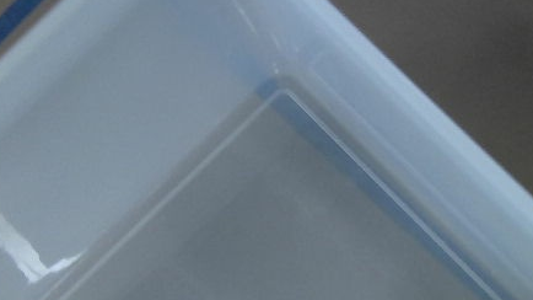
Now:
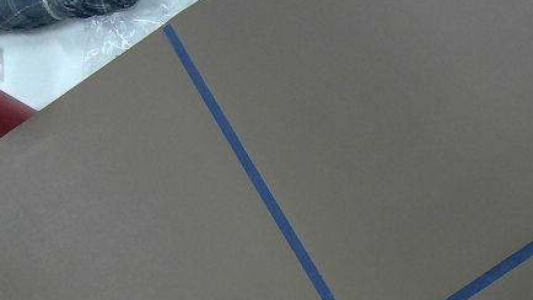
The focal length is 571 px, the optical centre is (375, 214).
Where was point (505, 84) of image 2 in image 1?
out of view
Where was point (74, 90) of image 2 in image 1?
out of view
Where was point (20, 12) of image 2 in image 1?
out of view
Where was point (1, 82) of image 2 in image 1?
out of view
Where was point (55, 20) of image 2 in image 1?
out of view
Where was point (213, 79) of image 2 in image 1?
out of view
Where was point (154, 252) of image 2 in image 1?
out of view
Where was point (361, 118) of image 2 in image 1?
out of view
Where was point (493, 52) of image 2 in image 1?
out of view
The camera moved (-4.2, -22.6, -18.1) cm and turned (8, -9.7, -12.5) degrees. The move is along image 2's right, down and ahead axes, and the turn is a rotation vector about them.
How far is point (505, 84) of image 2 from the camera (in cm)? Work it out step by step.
Match in image 1: out of view, so can't triangulate
Depth ≈ 50.0 cm
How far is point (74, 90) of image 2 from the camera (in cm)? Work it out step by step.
Match in image 1: out of view, so can't triangulate
Depth ≈ 59.0 cm
